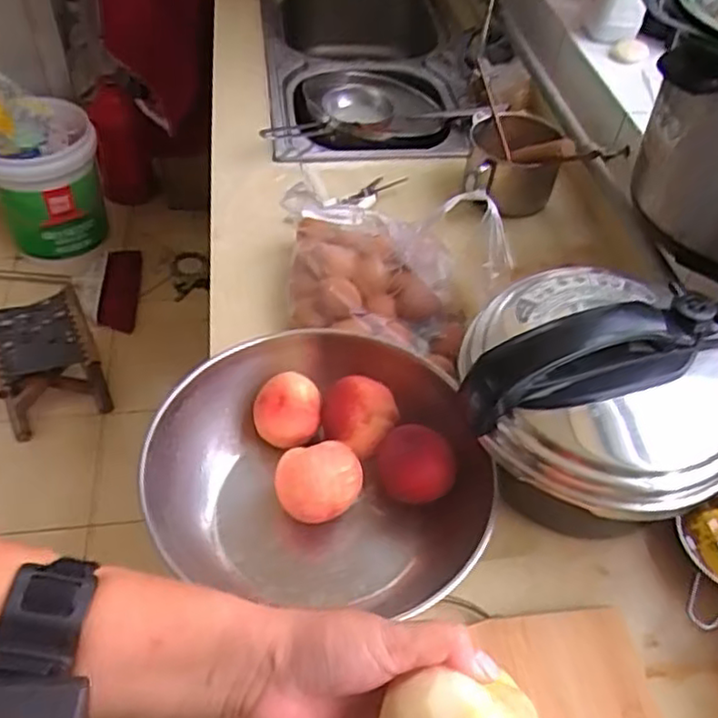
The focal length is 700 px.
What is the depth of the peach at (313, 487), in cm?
63.9
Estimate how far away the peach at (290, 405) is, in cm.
68.7
